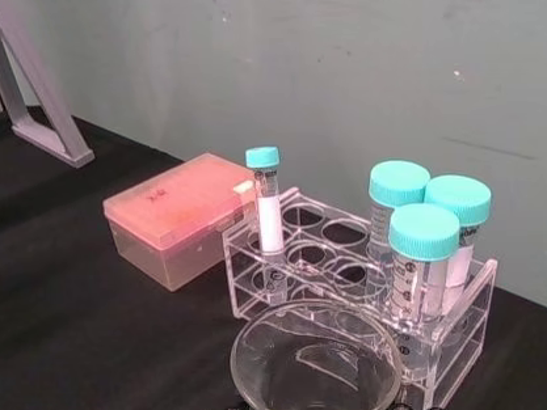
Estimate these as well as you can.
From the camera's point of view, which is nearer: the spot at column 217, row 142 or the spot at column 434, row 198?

spot at column 434, row 198

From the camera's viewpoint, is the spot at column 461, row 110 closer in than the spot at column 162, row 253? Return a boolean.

false

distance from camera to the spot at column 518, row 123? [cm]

60.1

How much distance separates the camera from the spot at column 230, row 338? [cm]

36.5

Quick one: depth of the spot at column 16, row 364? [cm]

36.0

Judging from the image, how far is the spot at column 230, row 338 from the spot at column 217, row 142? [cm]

68.9

